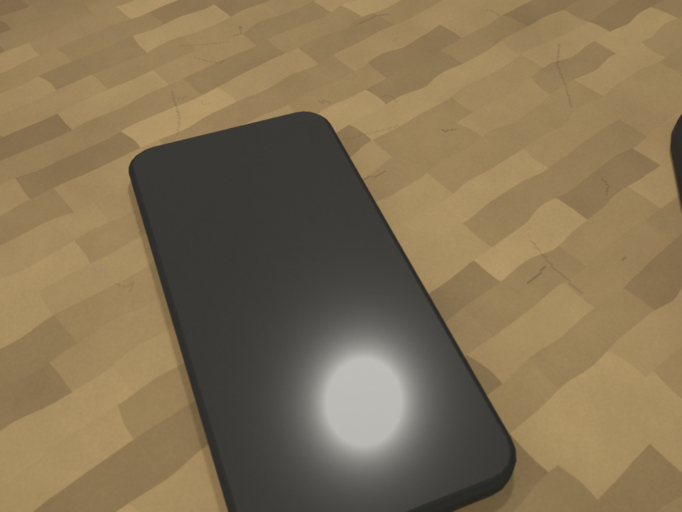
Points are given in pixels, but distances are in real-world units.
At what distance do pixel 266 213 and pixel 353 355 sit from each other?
0.058 meters

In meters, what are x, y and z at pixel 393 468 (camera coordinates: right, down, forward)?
(0.013, 0.051, 0.176)

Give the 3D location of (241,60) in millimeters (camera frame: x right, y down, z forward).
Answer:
(-40, -78, 292)

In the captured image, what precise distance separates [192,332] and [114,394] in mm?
26

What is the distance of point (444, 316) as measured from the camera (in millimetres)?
214

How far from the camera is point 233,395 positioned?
18.8cm

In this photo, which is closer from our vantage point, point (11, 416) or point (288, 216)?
point (11, 416)

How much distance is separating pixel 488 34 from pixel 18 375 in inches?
8.69

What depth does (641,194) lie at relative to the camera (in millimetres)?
246

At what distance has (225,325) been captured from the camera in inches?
7.93

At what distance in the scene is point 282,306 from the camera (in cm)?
20.6

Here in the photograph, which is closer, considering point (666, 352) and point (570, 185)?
point (666, 352)

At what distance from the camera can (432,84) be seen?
283mm

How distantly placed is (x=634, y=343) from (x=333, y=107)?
0.135 metres

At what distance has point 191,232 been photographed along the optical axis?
0.731 feet

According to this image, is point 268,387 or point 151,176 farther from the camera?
point 151,176

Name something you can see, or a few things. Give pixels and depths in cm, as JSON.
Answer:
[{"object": "phone", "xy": [310, 330], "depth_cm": 20.1}]

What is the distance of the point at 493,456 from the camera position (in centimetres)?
17.8
